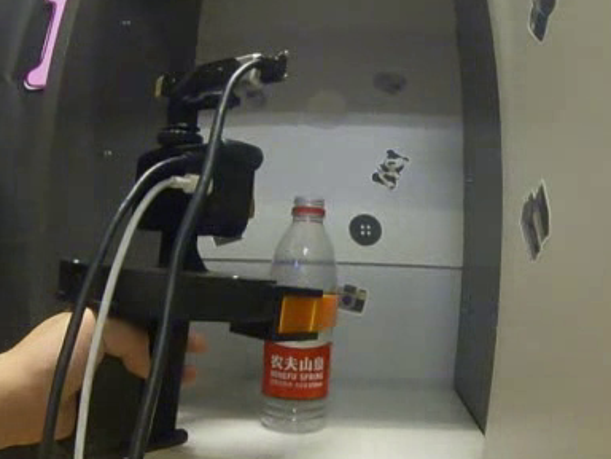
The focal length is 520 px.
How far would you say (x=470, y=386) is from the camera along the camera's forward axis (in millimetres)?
433

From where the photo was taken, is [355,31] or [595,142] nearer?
[595,142]

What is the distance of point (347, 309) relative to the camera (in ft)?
1.745

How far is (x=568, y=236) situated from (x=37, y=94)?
867 millimetres

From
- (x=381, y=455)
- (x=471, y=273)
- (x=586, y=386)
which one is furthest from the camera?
(x=471, y=273)

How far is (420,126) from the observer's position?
561 mm

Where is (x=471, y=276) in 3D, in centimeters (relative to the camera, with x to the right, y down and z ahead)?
(16.3, 4.8, 48.0)

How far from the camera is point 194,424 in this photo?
0.361 m

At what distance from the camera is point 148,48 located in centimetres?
48.7

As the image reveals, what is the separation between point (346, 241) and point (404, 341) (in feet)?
0.449

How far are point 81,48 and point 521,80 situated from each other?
33.1cm

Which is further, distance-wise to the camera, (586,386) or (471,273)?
(471,273)

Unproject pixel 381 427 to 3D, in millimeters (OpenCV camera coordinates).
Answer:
(62, 177, 373)

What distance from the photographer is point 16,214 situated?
0.747 metres

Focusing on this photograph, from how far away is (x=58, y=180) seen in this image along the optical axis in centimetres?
35.4

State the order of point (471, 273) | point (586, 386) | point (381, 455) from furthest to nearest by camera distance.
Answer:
point (471, 273), point (381, 455), point (586, 386)

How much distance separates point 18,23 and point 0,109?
0.214 metres

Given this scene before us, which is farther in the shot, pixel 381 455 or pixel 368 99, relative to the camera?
pixel 368 99

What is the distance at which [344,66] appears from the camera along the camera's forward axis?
0.583 m

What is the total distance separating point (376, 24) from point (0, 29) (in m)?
0.740

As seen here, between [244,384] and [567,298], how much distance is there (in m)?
0.363

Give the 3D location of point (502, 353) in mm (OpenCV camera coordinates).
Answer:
(124, 83, 293)

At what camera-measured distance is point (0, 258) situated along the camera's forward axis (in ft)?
2.351
